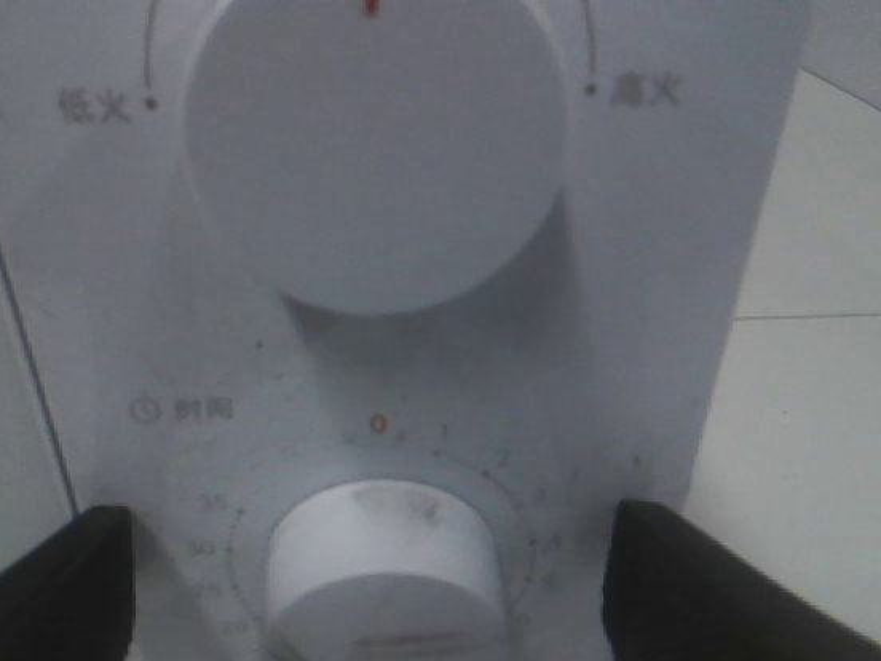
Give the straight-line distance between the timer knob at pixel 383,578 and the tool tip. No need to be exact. About 8 mm straight-line.
